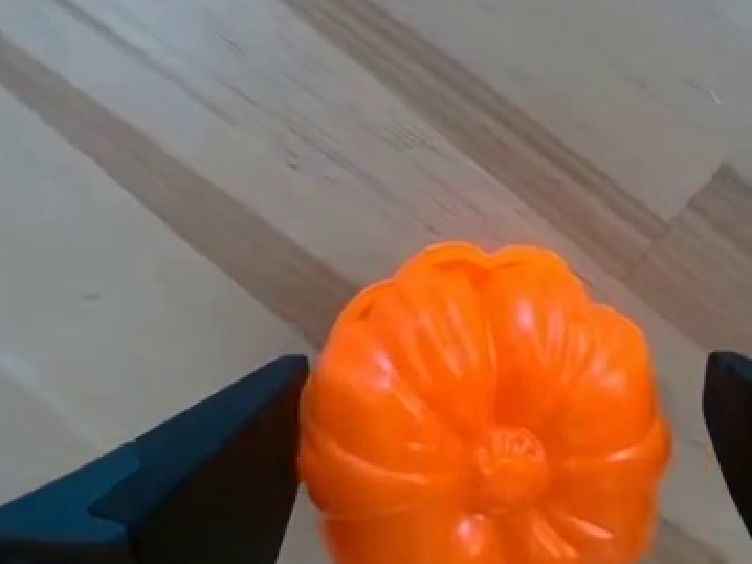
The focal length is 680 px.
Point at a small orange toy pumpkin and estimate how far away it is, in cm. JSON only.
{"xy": [482, 437], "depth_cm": 9.2}
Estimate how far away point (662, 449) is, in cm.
9.5
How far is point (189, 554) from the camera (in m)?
0.069
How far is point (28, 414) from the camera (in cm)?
13.0
